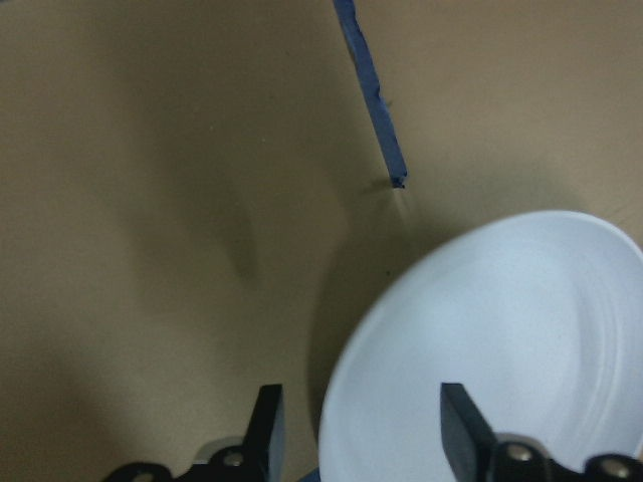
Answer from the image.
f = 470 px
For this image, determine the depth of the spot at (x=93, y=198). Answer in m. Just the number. 0.179
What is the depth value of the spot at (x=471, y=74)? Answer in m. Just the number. 0.236
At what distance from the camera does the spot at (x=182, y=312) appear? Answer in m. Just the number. 0.196
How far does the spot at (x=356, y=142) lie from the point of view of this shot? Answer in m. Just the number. 0.216
